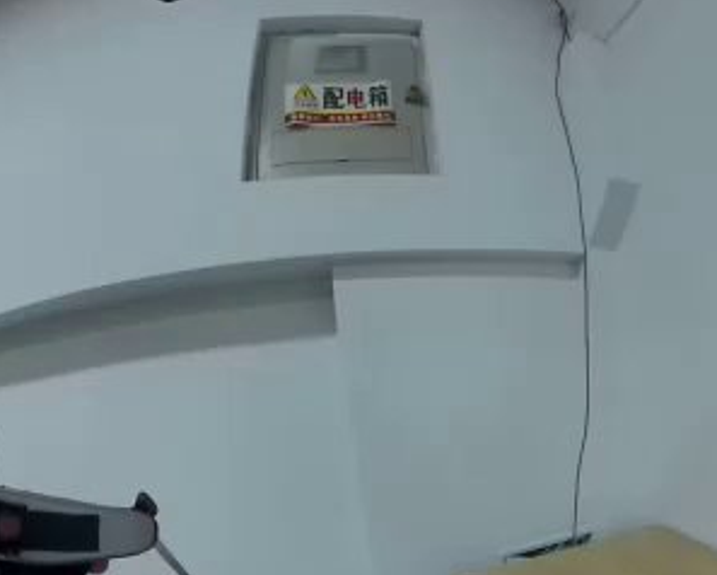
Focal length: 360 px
In camera coordinates, point (x=290, y=206) has a depth of 87.3 centimeters.
The distance between the lens and point (x=150, y=252) is 84.5 centimeters.
Point (x=568, y=455) lies at roughly 77.7 centimeters from the camera.
From the viewpoint of this photo, point (x=532, y=259) is 90.3 centimeters away.
